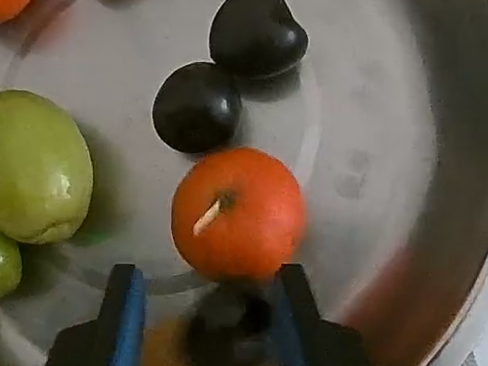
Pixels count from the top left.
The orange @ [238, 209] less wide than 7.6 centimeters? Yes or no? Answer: yes
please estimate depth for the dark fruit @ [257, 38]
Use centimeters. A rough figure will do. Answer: 15
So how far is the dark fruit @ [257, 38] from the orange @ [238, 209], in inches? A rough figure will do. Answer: 2
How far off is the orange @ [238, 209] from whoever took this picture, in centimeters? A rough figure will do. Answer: 14
